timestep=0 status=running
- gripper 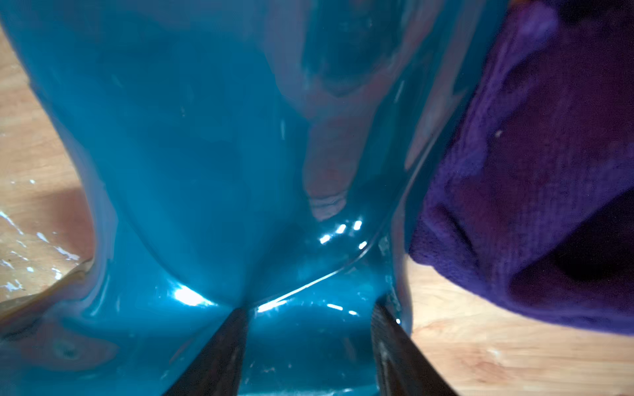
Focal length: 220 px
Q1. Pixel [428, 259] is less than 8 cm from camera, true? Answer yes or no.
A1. No.

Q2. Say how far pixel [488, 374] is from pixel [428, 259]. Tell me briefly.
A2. Best guess: 11.7 cm.

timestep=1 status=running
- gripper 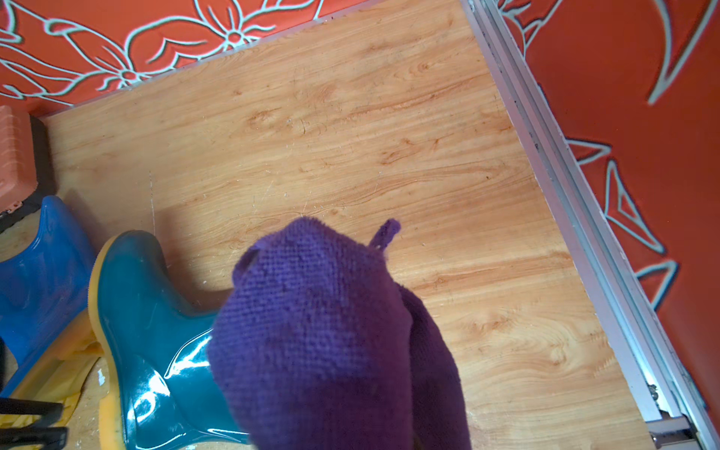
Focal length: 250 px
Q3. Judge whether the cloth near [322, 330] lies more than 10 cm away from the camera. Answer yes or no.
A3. No.

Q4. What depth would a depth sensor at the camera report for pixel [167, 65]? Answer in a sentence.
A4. The depth is 50.4 cm.

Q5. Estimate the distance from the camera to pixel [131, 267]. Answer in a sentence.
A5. The camera is 30.5 cm from pixel [131, 267].

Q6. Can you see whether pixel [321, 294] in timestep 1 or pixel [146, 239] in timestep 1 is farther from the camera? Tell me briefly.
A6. Pixel [146, 239] in timestep 1.

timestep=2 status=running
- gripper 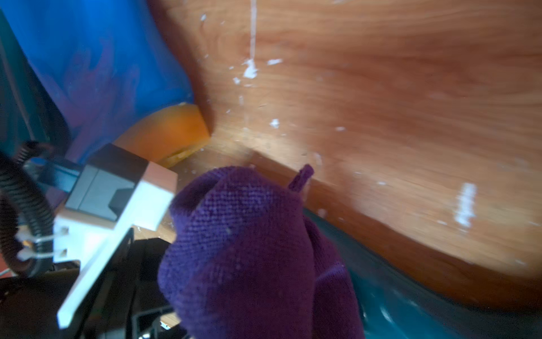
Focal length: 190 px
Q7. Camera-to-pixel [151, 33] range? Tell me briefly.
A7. Depth: 16.2 cm.

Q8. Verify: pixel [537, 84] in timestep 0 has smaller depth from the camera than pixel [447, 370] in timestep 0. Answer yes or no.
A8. Yes.

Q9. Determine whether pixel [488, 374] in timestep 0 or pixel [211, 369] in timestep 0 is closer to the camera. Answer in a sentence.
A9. Pixel [211, 369] in timestep 0 is closer.

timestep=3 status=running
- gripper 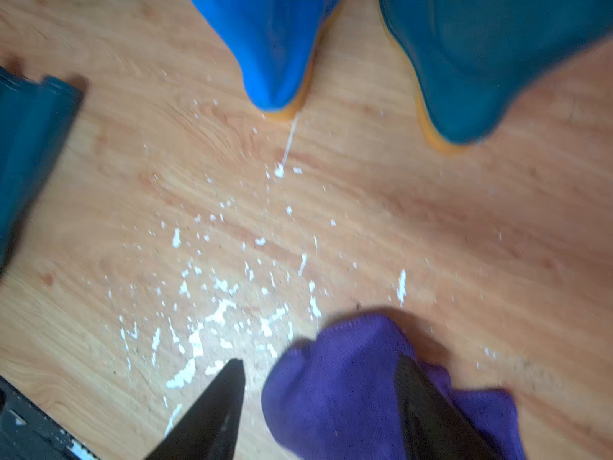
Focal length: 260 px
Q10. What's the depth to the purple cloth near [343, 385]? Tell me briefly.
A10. Estimated at 23.9 cm.

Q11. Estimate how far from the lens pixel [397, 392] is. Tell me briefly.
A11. Around 9.1 cm.

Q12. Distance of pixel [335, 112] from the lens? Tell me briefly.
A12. Close to 29.1 cm.

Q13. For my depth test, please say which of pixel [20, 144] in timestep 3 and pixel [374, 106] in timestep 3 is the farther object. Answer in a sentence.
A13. Pixel [20, 144] in timestep 3, it's more distant.

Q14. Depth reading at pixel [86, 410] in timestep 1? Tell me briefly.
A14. Roughly 34.0 cm from the viewpoint.

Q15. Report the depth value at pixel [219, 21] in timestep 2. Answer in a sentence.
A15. Its depth is about 15.5 cm.

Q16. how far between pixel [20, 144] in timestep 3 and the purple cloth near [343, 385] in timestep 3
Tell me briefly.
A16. Roughly 47.1 cm.

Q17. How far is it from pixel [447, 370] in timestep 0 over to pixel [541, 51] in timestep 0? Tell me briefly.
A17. Close to 18.3 cm.

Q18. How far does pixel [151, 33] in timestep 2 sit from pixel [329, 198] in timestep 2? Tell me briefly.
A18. Roughly 19.8 cm.

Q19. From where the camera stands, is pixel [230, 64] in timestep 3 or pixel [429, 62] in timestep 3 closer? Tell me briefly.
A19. Pixel [429, 62] in timestep 3.

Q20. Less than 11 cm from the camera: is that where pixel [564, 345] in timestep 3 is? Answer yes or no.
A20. No.

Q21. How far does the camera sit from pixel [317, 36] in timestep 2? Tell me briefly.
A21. Around 13.3 cm.

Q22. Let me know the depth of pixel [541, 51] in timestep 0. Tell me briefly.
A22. Approximately 6.9 cm.

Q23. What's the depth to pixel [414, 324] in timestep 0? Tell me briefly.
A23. About 14.3 cm from the camera.

